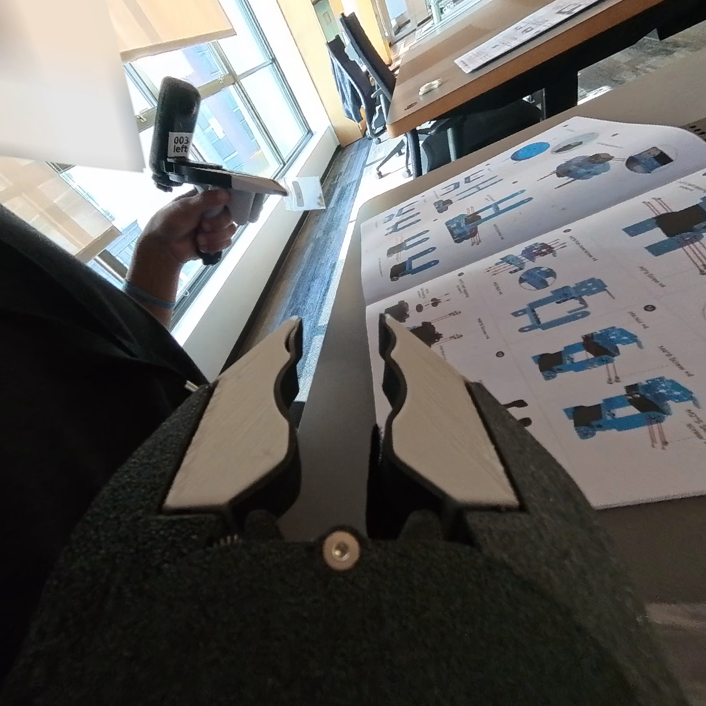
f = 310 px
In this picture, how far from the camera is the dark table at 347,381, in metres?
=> 0.269 m
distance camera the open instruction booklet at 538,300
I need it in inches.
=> 9.1 in
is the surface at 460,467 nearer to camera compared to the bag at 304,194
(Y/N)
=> Y
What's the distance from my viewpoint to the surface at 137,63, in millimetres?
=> 1915 mm
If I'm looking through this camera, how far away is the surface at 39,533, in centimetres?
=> 16.9 cm
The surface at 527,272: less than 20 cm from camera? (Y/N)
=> N
